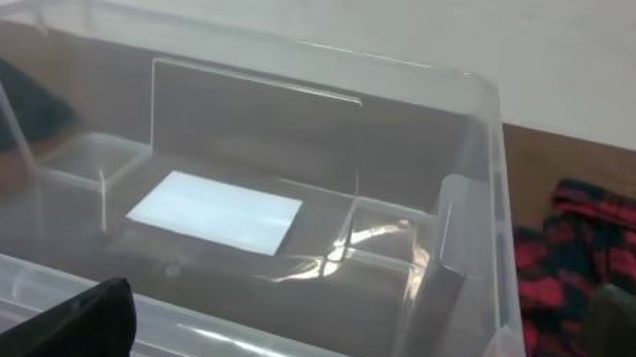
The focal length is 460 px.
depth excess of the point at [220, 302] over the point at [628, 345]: 224mm
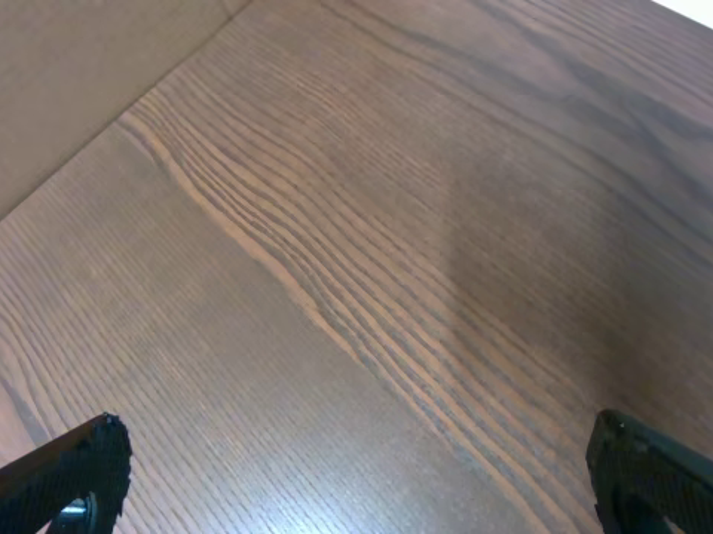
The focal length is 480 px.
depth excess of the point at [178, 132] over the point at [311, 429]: 95mm
